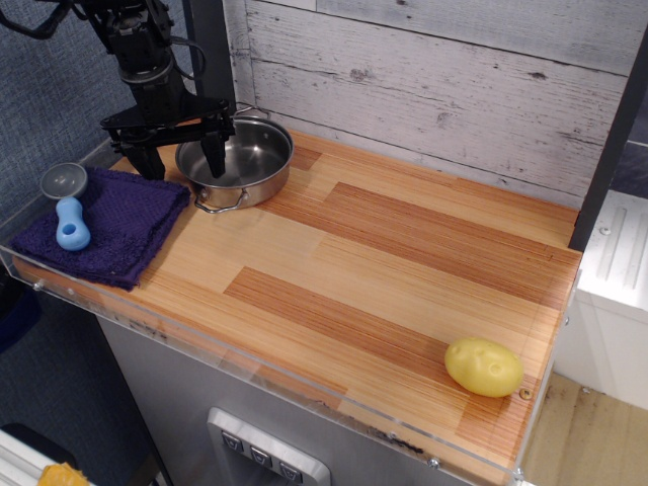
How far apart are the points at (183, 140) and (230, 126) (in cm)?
4.1
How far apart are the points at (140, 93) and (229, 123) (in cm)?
7.4
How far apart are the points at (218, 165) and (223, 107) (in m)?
0.053
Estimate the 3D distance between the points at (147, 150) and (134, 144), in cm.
2.0
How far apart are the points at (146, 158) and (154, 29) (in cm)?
11.1
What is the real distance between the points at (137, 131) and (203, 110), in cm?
6.2
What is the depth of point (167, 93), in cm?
45.8
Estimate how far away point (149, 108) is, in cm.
46.7
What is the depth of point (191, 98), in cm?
49.4
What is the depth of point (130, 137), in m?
0.494
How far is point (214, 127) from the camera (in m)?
0.490
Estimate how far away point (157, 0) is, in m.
0.423
